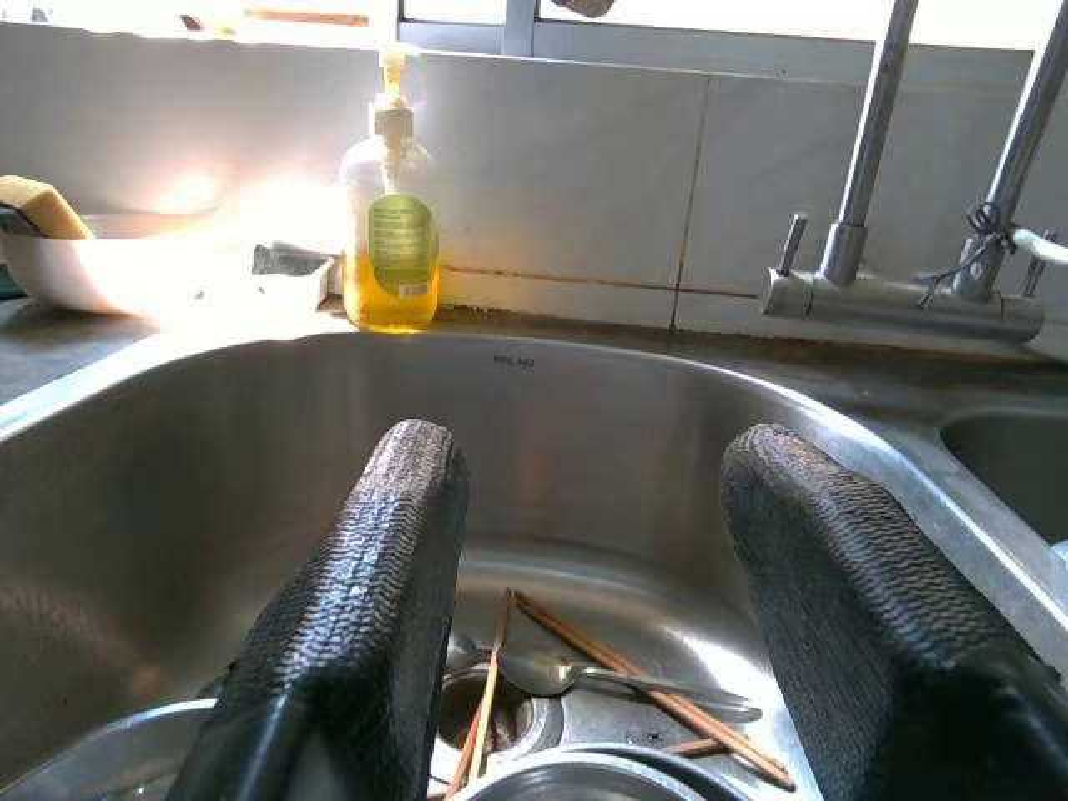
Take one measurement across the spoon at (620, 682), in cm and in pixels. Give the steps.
Physical size ≈ 16.8 cm
Edges: (499, 666), (749, 699)
Size in the image = sqrt((749 - 499)^2 + (699 - 666)^2) = 252 px
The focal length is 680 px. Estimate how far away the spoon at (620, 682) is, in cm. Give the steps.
Depth = focal length * physical size / size in the image = 680 * 16.8 / 252 = 45.3 cm
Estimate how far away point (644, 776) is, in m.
0.284
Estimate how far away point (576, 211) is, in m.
0.518
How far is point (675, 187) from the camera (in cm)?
50.7
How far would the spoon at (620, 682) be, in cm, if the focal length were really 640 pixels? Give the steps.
Depth = focal length * physical size / size in the image = 640 * 16.8 / 252 = 42.7 cm
